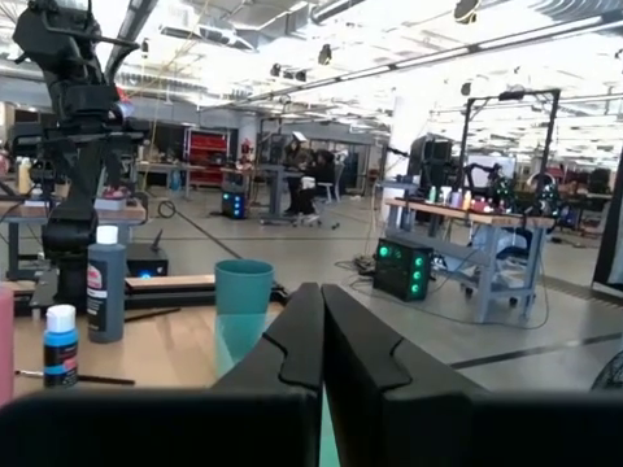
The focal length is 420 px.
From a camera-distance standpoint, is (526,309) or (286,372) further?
(526,309)

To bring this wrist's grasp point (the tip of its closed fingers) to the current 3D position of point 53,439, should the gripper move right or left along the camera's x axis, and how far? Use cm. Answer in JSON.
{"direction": "left", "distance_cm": 2.4}

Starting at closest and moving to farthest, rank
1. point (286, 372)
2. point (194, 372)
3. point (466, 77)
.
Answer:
point (286, 372), point (194, 372), point (466, 77)

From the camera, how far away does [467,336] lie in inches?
120.10

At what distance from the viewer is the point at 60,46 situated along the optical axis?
485 millimetres

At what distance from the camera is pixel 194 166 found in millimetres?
5532

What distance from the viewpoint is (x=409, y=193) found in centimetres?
440.3

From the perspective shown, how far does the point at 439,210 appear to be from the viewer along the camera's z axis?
139.10 inches

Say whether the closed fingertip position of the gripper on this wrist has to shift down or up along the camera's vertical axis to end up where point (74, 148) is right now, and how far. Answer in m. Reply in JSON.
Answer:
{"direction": "up", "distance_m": 0.132}

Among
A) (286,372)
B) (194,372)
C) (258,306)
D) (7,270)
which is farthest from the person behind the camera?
(7,270)

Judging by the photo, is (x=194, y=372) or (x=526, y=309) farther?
(x=526, y=309)

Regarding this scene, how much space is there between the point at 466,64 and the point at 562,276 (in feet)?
9.394

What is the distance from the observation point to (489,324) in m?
3.357

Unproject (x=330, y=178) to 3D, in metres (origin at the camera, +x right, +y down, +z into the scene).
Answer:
(0.251, -0.769, 5.889)

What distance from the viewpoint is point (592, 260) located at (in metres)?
5.616

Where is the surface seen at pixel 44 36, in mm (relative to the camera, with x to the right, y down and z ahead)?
(-322, -237, 482)

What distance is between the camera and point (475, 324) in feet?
10.893

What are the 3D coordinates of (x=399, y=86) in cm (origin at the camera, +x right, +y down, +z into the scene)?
(115.9, -196.6, 567.7)

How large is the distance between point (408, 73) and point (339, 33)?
104.9cm

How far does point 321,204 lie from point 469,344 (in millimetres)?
3495

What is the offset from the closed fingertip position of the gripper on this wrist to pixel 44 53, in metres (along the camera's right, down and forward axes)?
(-0.324, -0.234, 0.372)

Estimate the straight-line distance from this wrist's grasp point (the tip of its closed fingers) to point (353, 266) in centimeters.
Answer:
426.9

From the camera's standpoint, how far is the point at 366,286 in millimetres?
3979

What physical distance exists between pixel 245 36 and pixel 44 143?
18.063 feet

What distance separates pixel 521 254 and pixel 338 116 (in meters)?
3.276

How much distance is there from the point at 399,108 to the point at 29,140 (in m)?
5.504
